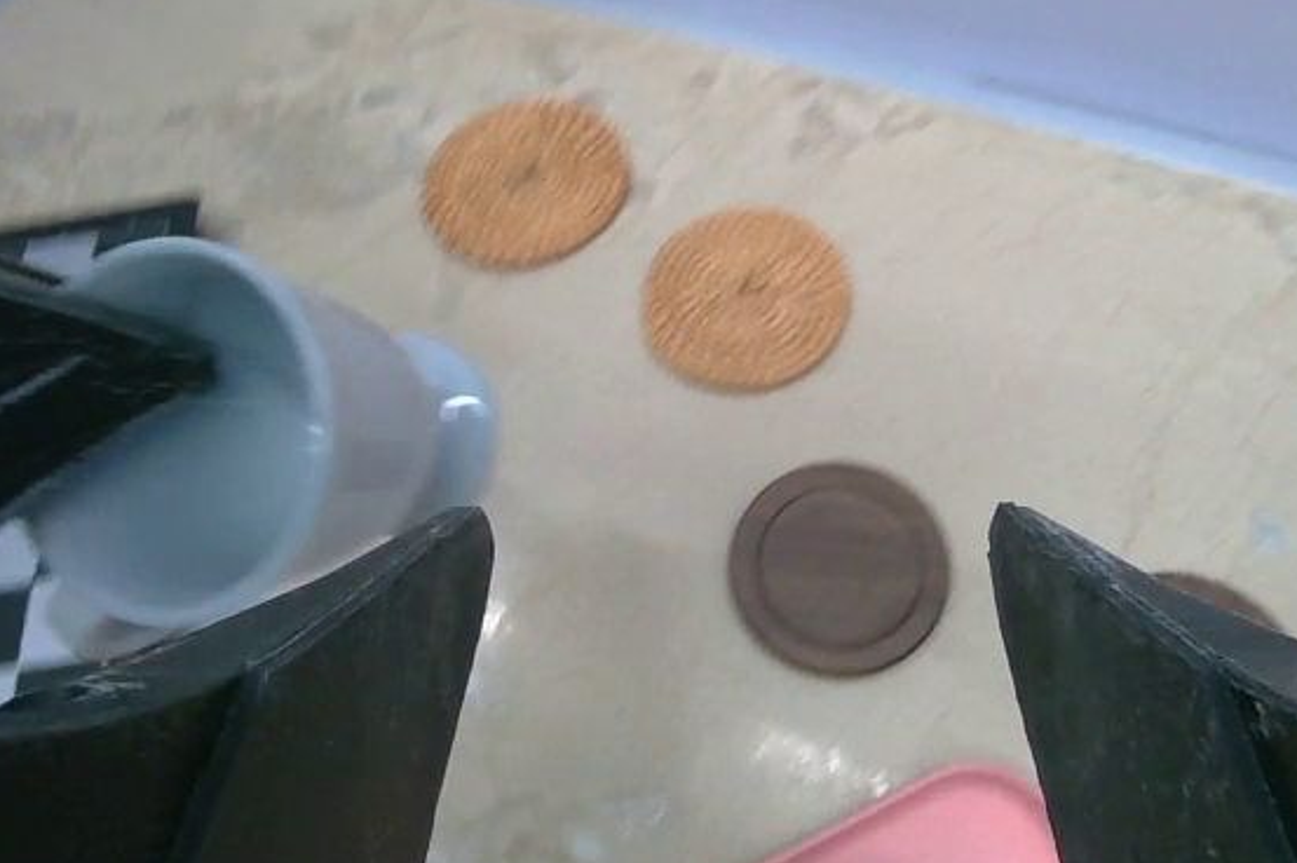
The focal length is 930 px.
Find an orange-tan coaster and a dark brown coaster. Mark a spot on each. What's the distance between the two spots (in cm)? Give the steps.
Orange-tan coaster: pixel (526, 181), depth ≈ 47.3 cm
Dark brown coaster: pixel (838, 568), depth ≈ 37.7 cm
Offset across the image ≈ 23.6 cm
Depth offset = 47.3 − 37.7 = 9.6 cm
Total distance = √(offset across the image² + depth offset²) = √(23.6² + 9.6²) = 25.5 cm
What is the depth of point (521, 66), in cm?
51.5
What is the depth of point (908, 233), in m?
0.451
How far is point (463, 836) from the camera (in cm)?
34.9
